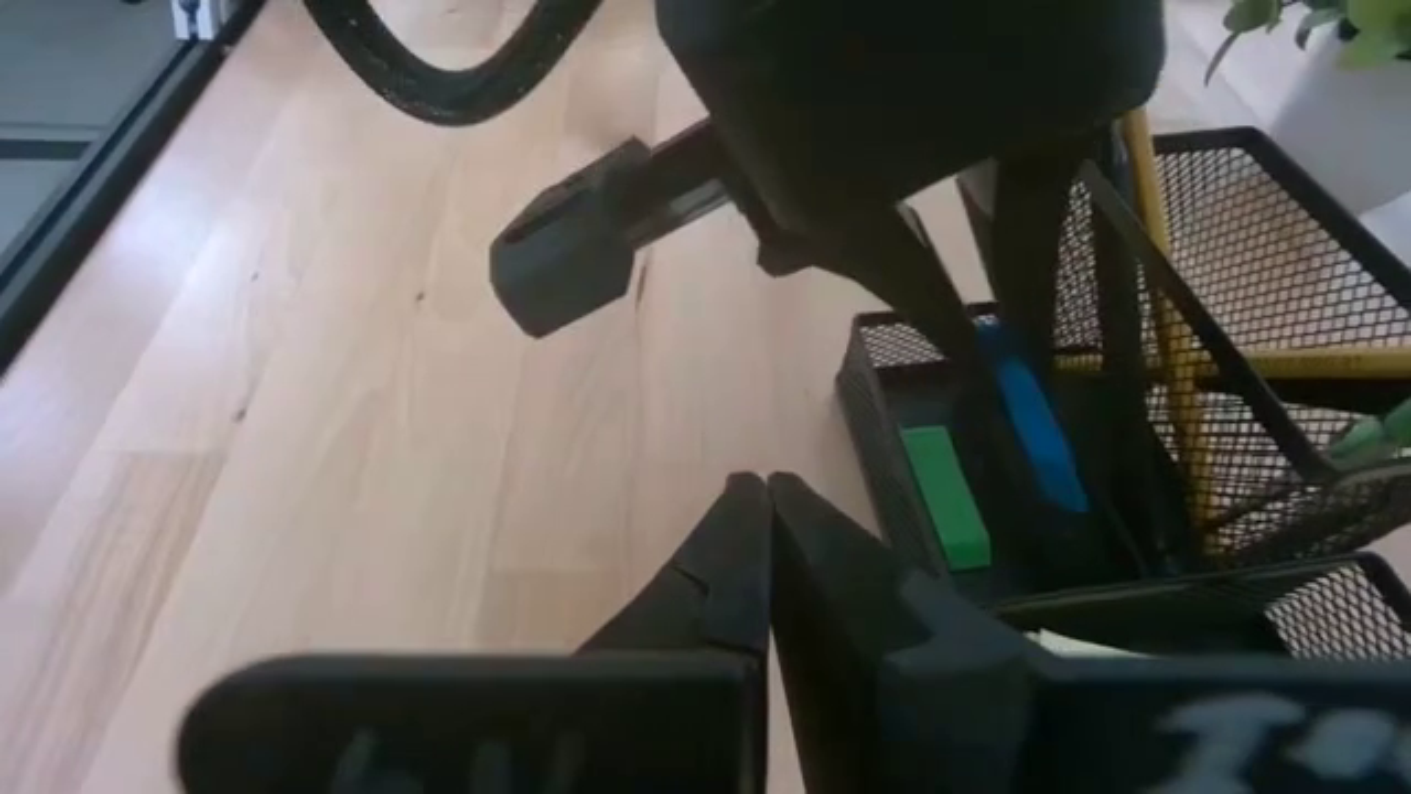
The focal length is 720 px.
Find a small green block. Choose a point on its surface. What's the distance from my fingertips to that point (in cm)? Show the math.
Where the fingertips would meet: pixel (775, 517), depth: about 10.9 cm
Small green block: pixel (929, 444), depth: about 23.9 cm
Forward = object depth - fingertip depth = 23.9 - 10.9 = 13.0 cm
Right of the fingertips: about 6.4 cm
Down from the fingertips: about -0.2 cm
Straight-line distance = sqrt(forward^2 + right^2 + down^2) = sqrt(13.0^2 + 6.4^2 + (-0.2)^2) = 14.5 cm
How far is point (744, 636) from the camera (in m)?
0.06
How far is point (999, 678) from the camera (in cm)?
4.3
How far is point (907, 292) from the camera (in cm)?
15.9
